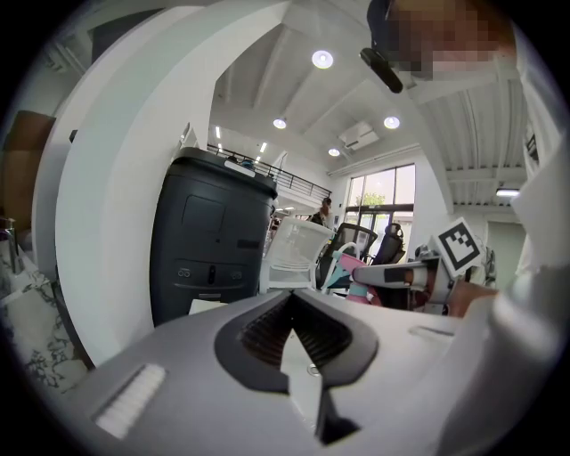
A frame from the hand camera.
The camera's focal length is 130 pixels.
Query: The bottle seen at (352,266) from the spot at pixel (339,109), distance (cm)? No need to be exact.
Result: I'd say 551 centimeters.
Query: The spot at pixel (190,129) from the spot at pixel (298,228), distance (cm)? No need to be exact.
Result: I'd say 192 centimeters.
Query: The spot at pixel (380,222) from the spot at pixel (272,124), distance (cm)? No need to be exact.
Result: I'd say 592 centimeters.
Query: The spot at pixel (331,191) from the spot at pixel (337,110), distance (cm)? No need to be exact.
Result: I'd say 386 centimeters.
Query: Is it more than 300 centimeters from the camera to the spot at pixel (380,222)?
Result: yes
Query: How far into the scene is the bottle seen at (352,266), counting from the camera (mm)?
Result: Looks like 208 millimeters.
